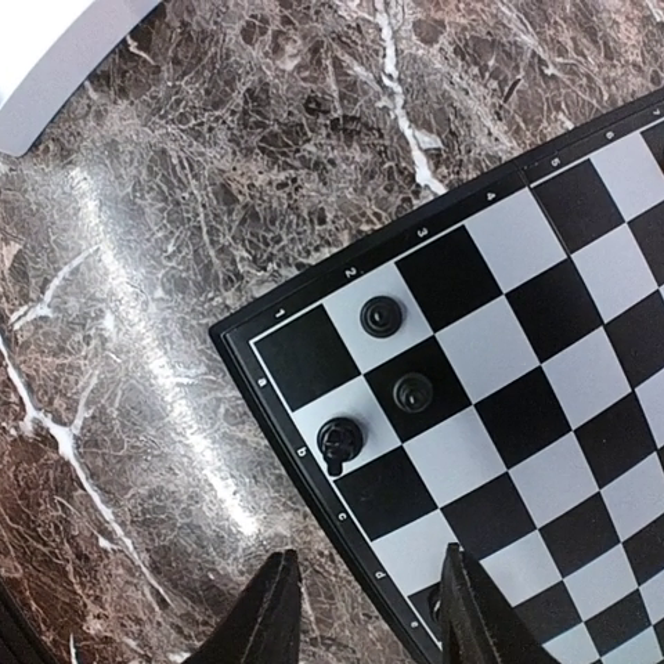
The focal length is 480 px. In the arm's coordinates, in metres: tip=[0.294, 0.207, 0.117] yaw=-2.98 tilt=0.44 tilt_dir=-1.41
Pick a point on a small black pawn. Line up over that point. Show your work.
Small black pawn: at (340, 436)
Where the gripper would land: (371, 463)
Error right in the image ≈ -0.011 m
Error up in the image ≈ 0.012 m
Image right, in the arm's axes = (cos(yaw), sin(yaw)) = (cos(-2.98), sin(-2.98)) = (-0.987, -0.161)
Image up, in the arm's axes = (-sin(yaw), cos(yaw)) = (0.161, -0.987)
Move = error right · image right + error up · image up = -0.011 · (-0.987, -0.161) + 0.012 · (0.161, -0.987) = (0.013, -0.010) m
New position = tip + move = (0.294, 0.207) + (0.013, -0.010) = (0.307, 0.197) m
Length of the move = √(0.013² + (-0.010)²) = 0.016 m
Lined up already (within 0.02 m)? 0.016 < 0.02, so yes
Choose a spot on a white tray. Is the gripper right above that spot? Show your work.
White tray: at (14, 56)
Where the gripper would land: (371, 463)
Error right in the image ≈ -0.212 m
Error up in the image ≈ 0.220 m
Image right, in the arm's axes = (cos(yaw), sin(yaw)) = (cos(-2.98), sin(-2.98)) = (-0.987, -0.161)
Image up, in the arm's axes = (-sin(yaw), cos(yaw)) = (0.161, -0.987)
Move = error right · image right + error up · image up = -0.212 · (-0.987, -0.161) + 0.220 · (0.161, -0.987) = (0.245, -0.183) m
New position = tip + move = (0.294, 0.207) + (0.245, -0.183) = (0.539, 0.024) m
Length of the move = √(0.245² + (-0.183)²) = 0.306 m
Lined up (within 0.02 m)? 0.306 ≥ 0.02, so no
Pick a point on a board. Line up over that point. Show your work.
Board: at (598, 446)
Where the gripper would land: (371, 463)
Error right in the image ≈ 0.095 m
Error up in the image ≈ 0.003 m
Image right, in the arm's axes = (cos(yaw), sin(yaw)) = (cos(-2.98), sin(-2.98)) = (-0.987, -0.161)
Image up, in the arm's axes = (-sin(yaw), cos(yaw)) = (0.161, -0.987)
Move = error right · image right + error up · image up = 0.095 · (-0.987, -0.161) + 0.003 · (0.161, -0.987) = (-0.093, -0.018) m
New position = tip + move = (0.294, 0.207) + (-0.093, -0.018) = (0.201, 0.189) m
Length of the move = √((-0.093)² + (-0.018)²) = 0.095 m
Lined up already (within 0.02 m)? 0.095 ≥ 0.02, so no
